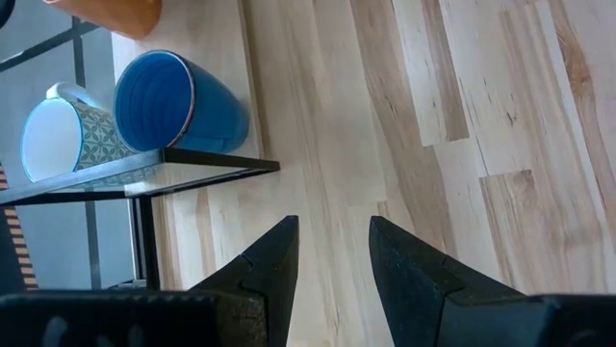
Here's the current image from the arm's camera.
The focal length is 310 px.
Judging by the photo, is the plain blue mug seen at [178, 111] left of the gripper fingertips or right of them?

Left

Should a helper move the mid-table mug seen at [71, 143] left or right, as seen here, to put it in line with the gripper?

Right

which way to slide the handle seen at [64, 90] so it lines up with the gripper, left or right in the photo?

Right

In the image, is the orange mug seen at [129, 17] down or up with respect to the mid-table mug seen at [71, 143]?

Up

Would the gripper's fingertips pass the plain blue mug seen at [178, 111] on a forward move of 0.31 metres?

Yep

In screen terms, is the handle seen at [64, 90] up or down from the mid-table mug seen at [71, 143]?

Up

